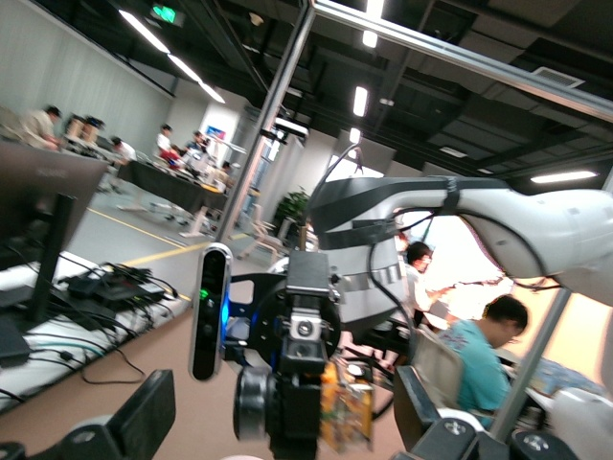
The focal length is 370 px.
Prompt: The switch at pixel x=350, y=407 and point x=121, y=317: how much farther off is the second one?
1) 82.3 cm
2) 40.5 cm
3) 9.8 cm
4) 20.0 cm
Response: 1) 82.3 cm

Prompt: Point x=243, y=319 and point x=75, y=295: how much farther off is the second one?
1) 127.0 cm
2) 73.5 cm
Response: 2) 73.5 cm

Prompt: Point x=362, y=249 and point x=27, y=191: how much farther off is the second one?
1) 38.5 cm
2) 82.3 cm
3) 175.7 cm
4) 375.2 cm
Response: 1) 38.5 cm

